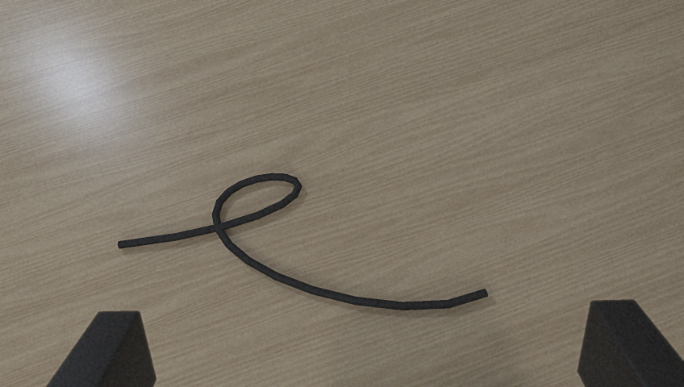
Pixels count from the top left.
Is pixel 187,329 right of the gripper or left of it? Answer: Left
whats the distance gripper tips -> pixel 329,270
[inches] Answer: About 7.3 inches
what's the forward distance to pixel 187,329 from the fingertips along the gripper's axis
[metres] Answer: About 0.139 metres
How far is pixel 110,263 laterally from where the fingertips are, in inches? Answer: 5.1 inches to the left
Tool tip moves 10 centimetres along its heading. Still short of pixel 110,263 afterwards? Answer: Yes
